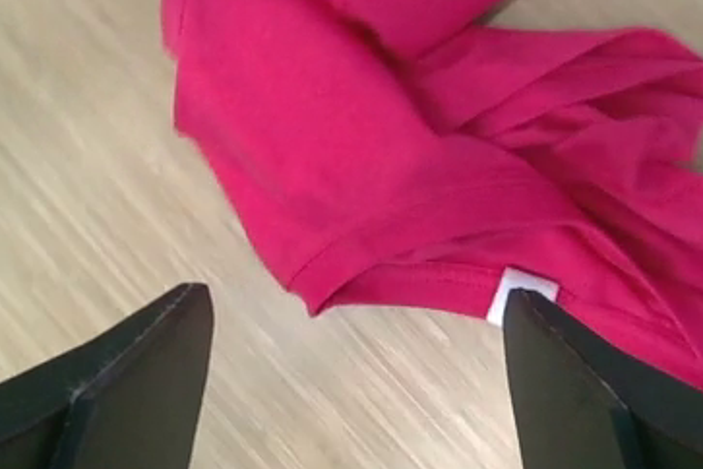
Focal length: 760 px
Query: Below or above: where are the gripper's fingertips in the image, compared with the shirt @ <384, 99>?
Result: In the image, the gripper's fingertips are below the shirt @ <384, 99>.
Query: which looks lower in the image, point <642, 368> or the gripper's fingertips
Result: In the image, point <642, 368> appears lower than the gripper's fingertips.
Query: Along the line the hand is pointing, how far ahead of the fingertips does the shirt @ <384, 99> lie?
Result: The shirt @ <384, 99>: 16.4 centimetres.
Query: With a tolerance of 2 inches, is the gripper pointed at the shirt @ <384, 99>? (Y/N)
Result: N
